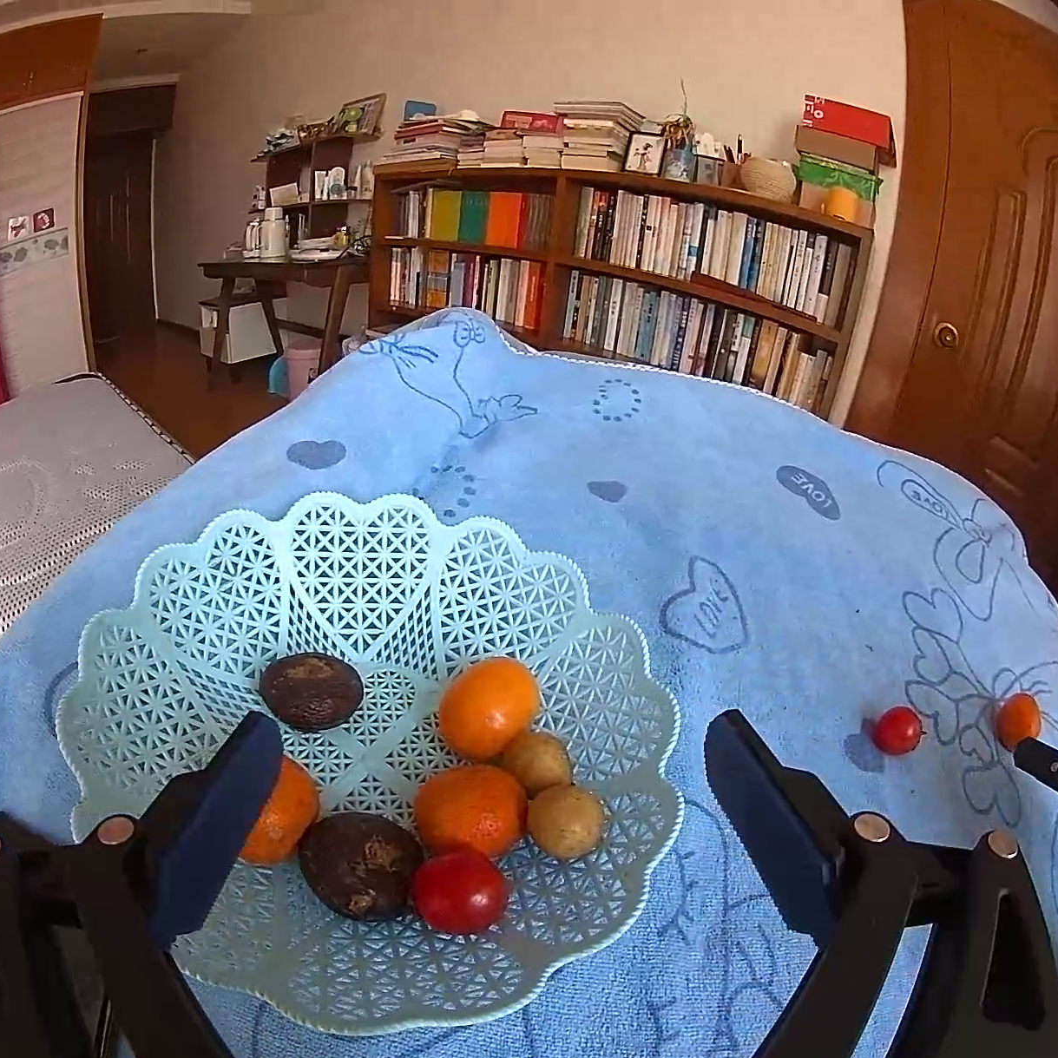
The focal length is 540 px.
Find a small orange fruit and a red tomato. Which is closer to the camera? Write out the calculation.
Small orange fruit: at (492, 699), depth ≈ 19.6 cm
Red tomato: at (458, 890), depth ≈ 13.4 cm
Depths: 13.4 < 19.6
Answer: red tomato
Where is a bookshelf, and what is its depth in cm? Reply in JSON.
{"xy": [555, 260], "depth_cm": 132.1}
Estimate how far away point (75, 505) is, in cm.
92.0
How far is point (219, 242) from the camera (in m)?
2.891
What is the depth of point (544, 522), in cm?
33.7
